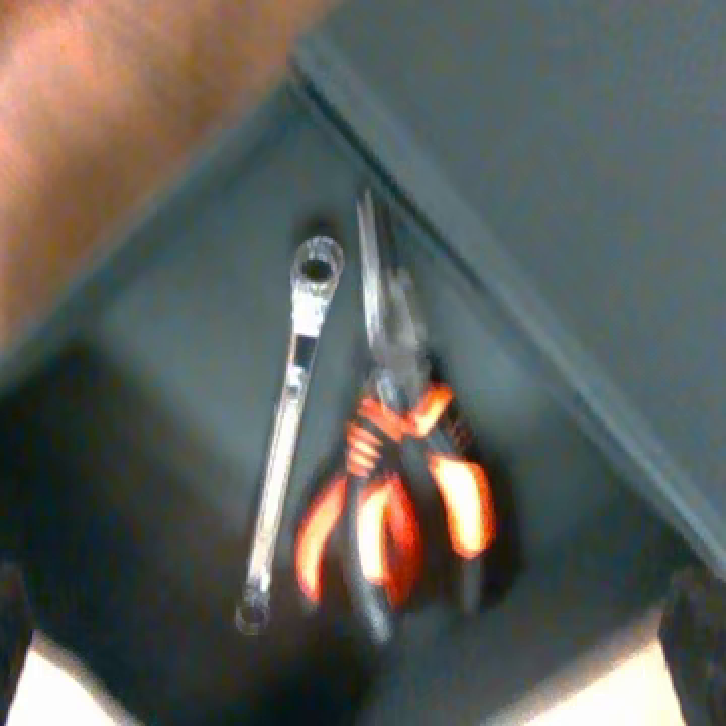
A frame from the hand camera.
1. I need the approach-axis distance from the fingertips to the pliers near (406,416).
Around 15 centimetres
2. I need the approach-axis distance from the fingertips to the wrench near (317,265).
Around 17 centimetres
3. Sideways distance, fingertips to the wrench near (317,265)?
Left: 1 centimetre
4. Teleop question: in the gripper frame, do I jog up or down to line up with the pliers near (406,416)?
Down
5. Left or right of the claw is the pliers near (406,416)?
Right
